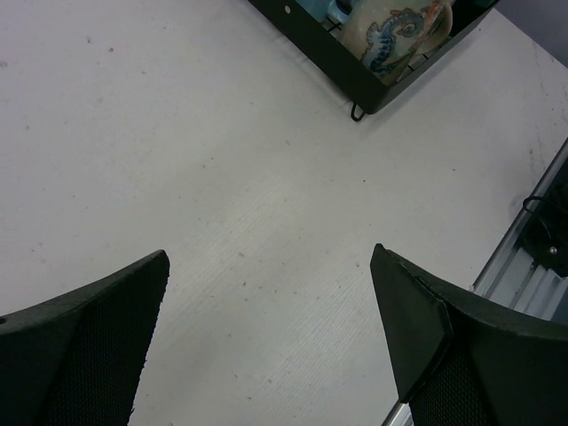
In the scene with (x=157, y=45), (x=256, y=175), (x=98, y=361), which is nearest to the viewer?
(x=98, y=361)

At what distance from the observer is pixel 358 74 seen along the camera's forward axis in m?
0.384

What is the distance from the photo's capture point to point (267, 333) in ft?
1.095

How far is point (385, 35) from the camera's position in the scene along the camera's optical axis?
0.348 meters

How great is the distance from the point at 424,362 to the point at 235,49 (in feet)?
1.426

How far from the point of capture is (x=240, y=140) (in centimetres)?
39.4

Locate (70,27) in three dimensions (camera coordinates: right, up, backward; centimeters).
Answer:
(-25.4, 21.7, -39.6)

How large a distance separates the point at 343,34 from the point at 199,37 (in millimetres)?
178

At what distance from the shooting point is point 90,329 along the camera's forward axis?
88 millimetres

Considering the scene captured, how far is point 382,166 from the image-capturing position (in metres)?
0.424

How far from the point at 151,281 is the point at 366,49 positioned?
34.5cm

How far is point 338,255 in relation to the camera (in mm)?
375

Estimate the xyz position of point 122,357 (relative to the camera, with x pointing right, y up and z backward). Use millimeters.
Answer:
(-50, -43, -103)

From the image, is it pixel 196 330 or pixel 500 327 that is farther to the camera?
pixel 196 330

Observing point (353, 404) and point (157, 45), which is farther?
point (157, 45)

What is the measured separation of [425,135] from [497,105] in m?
0.144

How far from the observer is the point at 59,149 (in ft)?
1.143

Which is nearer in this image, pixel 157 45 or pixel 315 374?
pixel 315 374

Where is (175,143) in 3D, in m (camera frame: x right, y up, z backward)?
(-0.125, 0.079, -0.377)

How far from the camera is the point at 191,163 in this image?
0.373m

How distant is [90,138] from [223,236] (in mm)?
174

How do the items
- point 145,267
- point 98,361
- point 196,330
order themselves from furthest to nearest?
point 196,330 > point 145,267 > point 98,361

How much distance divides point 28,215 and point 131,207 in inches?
3.59
